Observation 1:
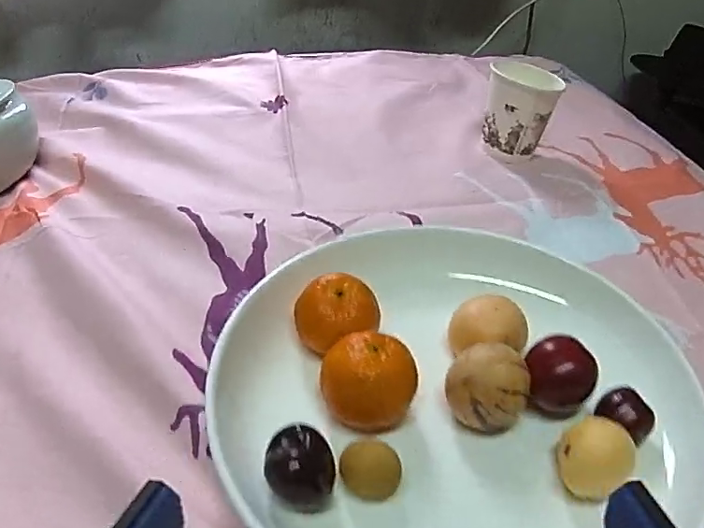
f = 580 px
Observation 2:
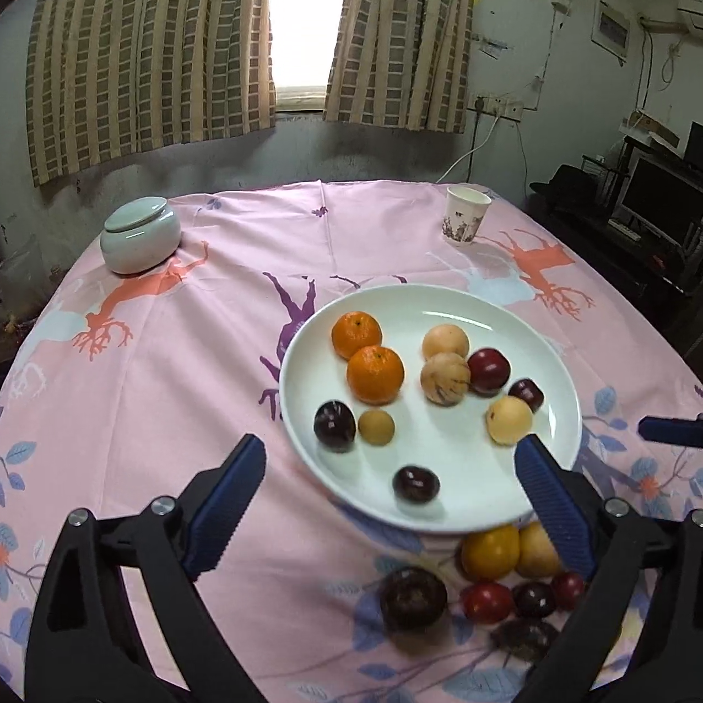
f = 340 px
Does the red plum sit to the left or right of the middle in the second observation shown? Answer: Right
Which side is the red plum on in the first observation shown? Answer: Right
